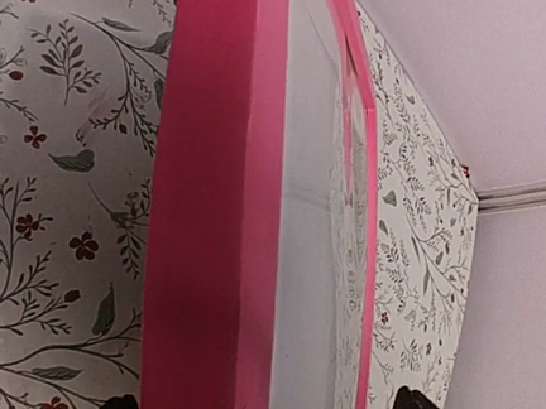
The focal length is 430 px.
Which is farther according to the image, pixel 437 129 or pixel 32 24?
pixel 437 129

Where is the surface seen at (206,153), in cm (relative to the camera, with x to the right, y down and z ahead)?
(-1.2, -0.9, 7.7)

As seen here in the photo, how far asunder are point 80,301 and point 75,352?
0.03 metres

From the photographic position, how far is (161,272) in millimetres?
73

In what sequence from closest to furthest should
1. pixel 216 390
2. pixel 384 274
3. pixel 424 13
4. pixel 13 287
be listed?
pixel 216 390
pixel 13 287
pixel 384 274
pixel 424 13

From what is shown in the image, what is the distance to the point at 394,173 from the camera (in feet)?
1.61

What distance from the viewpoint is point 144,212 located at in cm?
26.0

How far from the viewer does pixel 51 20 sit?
224 millimetres

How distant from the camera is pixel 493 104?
0.58 m

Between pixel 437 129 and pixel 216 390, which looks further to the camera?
pixel 437 129

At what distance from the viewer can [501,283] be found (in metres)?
0.65

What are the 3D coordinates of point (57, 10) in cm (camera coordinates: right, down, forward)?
(-13.4, -12.1, 22.7)

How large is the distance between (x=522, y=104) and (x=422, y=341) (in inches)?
14.73

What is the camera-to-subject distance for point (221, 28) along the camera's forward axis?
3.17 inches

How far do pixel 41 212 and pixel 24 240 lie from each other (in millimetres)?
18

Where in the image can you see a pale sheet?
(314, 213)

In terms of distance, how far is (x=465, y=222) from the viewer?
2.139ft

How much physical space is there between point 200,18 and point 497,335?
686mm
